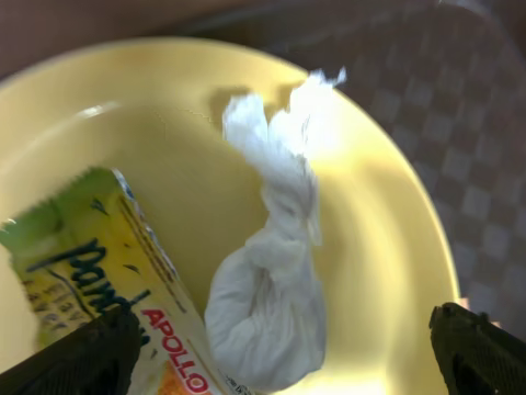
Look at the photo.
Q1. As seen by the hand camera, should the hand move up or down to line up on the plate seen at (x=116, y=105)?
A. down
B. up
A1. B

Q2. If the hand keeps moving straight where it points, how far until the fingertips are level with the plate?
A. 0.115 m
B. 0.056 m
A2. B

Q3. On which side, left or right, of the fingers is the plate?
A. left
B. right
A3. A

